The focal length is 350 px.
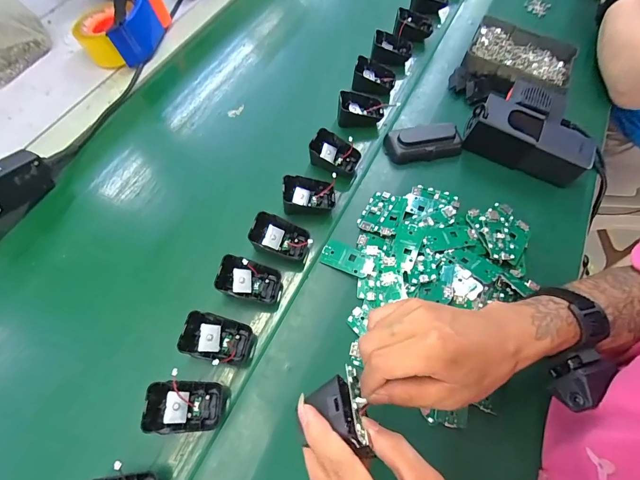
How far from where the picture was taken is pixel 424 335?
23.8 centimetres

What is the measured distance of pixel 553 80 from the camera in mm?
539

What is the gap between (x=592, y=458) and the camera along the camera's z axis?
261mm

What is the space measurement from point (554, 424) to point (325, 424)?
25.0cm

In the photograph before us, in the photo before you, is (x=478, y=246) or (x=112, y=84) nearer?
(x=478, y=246)

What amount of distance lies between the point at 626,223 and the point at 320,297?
2.740 ft

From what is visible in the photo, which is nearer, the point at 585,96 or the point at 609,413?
the point at 609,413

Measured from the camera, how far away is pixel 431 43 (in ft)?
2.07

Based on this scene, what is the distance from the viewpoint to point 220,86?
57.8 cm

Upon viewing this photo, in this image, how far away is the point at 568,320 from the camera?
280 mm

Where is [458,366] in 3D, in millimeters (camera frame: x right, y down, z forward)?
(92, 84, 230)

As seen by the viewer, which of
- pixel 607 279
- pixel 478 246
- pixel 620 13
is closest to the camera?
pixel 607 279

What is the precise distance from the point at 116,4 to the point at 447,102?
0.58 meters

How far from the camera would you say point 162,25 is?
1.988 ft

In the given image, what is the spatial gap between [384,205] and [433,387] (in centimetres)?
25.2

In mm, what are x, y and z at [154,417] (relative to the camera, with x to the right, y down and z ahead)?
(-153, 164, 320)

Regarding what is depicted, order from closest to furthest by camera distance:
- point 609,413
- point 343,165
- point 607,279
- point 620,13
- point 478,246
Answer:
1. point 609,413
2. point 607,279
3. point 478,246
4. point 343,165
5. point 620,13

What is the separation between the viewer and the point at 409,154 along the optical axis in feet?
1.59

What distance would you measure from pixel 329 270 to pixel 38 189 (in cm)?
40.0

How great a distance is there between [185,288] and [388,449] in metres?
0.54

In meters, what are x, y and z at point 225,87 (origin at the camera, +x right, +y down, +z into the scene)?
(-0.156, -0.252, 0.575)

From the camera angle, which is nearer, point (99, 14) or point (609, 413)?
point (609, 413)

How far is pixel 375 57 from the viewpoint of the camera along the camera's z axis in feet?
1.85
